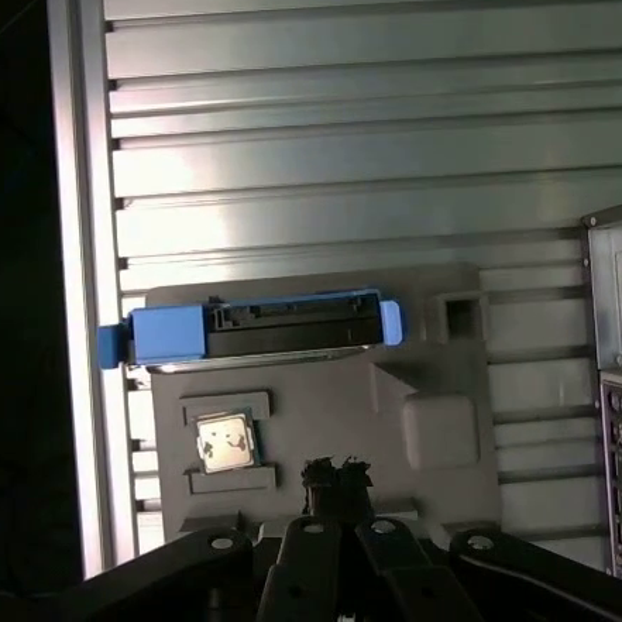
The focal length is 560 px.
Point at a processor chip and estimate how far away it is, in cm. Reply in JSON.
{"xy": [223, 432], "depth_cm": 34.4}
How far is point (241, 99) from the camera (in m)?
0.37
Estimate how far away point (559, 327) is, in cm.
37.0
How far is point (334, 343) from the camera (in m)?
0.21
